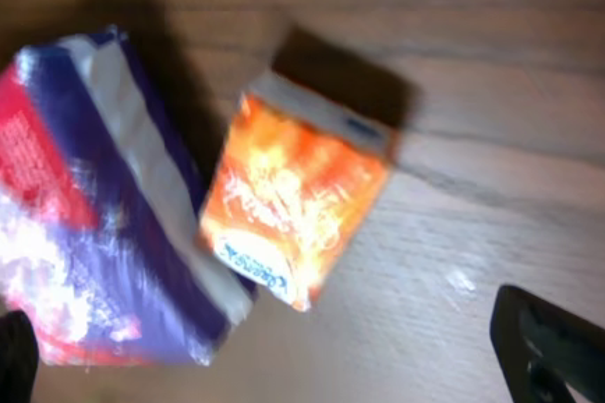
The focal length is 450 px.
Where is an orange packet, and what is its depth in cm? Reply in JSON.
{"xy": [304, 168], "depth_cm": 13.5}
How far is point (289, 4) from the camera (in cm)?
14.8
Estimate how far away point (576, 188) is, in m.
0.130
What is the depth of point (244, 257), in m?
0.163
